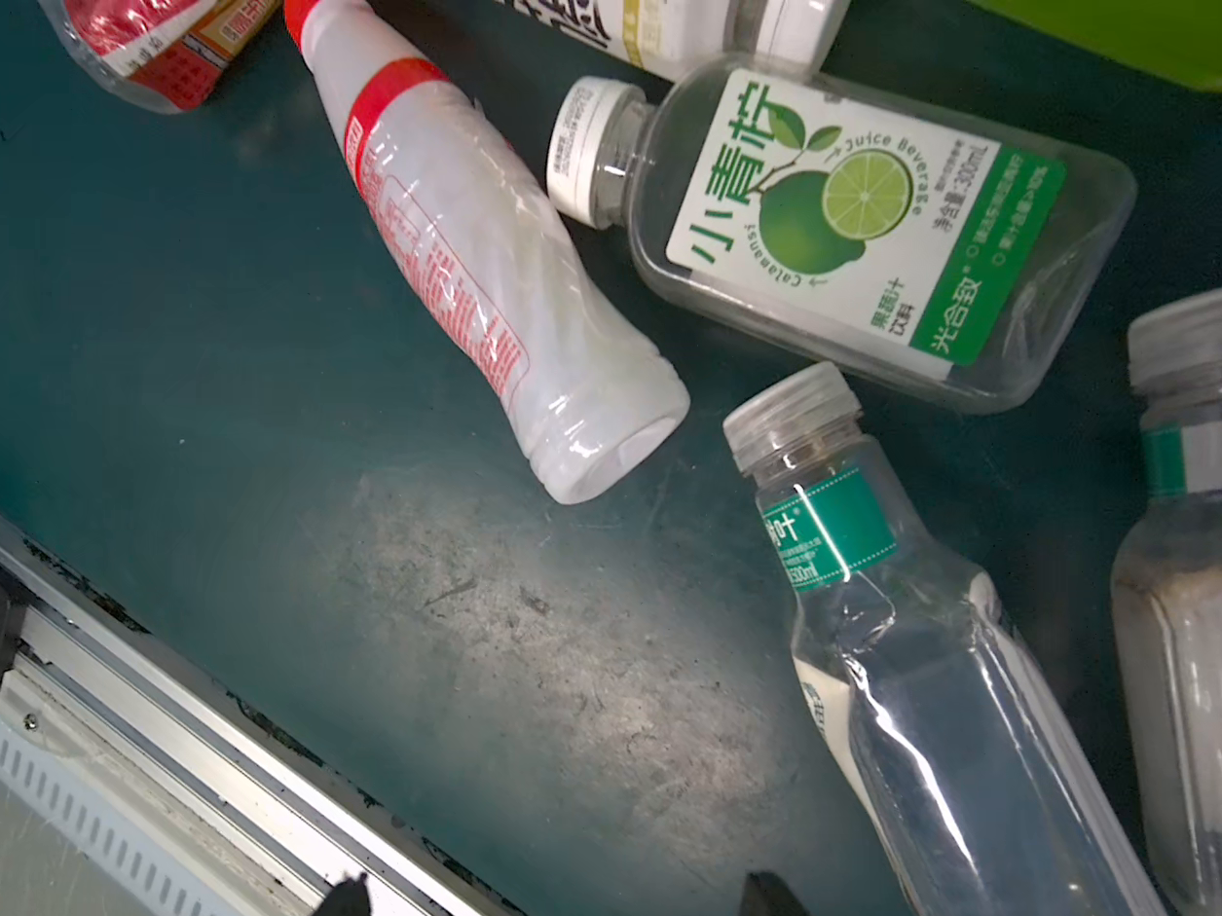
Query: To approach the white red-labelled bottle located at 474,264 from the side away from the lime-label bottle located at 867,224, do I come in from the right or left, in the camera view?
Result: Left.
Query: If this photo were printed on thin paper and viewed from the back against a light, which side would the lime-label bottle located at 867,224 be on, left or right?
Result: Left.
